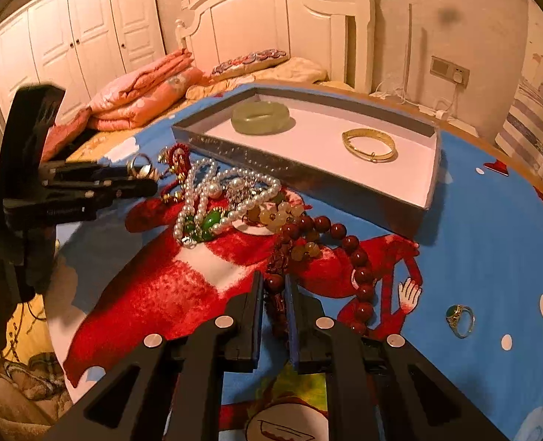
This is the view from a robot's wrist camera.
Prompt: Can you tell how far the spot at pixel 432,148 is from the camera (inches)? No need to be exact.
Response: 9 in, roughly.

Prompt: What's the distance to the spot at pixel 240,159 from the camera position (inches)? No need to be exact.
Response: Close to 8 in.

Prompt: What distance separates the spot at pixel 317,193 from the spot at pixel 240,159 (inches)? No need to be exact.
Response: I get 3 in.

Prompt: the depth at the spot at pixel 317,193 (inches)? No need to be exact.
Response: About 7 in from the camera.

